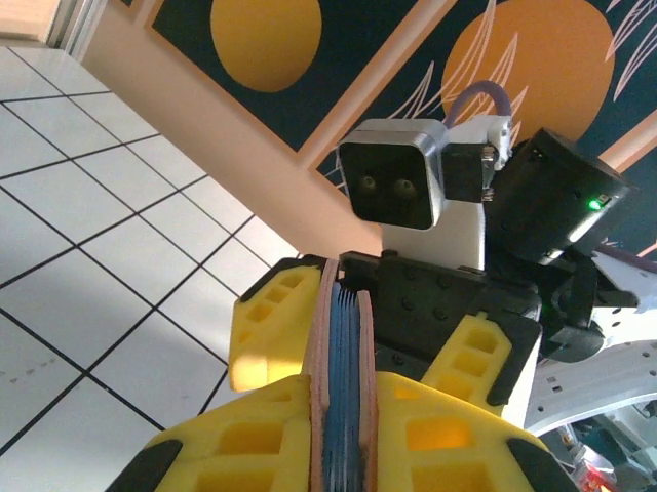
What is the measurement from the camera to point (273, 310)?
17.4 cm

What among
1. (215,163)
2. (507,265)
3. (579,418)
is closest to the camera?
(507,265)

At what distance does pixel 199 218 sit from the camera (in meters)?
0.575

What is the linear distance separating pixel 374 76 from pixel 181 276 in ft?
1.341

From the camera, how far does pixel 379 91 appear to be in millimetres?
625

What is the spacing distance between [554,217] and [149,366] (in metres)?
0.351

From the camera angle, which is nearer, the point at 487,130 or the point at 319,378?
the point at 319,378

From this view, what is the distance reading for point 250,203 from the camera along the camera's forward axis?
29.03 inches

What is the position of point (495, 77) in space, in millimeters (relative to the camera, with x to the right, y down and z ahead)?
(245, -248, 585)

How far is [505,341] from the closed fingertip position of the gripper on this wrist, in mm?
74

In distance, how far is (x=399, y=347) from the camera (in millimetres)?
195

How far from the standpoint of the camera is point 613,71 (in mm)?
553

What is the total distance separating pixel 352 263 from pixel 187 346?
0.271 meters

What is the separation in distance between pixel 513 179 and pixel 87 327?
0.361m

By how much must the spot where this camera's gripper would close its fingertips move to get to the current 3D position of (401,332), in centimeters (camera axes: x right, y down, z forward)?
(3.4, 0.6, 9.9)

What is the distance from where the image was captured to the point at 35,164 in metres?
0.445

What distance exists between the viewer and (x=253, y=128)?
685 mm

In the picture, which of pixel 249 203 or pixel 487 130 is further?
pixel 249 203

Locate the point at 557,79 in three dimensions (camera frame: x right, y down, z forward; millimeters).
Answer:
(328, -240, 570)

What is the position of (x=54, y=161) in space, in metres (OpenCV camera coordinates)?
(-0.315, -0.101, 0.467)

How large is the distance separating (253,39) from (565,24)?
447 millimetres

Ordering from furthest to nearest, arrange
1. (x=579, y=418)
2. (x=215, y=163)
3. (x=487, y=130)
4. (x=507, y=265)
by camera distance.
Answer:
(x=215, y=163), (x=579, y=418), (x=507, y=265), (x=487, y=130)

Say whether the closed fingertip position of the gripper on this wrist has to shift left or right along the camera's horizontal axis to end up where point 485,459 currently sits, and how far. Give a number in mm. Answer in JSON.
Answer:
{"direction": "right", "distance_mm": 22}

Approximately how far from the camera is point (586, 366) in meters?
0.398

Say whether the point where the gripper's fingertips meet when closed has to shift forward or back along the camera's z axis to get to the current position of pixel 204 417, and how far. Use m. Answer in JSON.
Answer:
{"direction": "back", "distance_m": 0.023}

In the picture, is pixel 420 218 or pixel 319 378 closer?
pixel 319 378

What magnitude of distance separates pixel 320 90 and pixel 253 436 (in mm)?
637
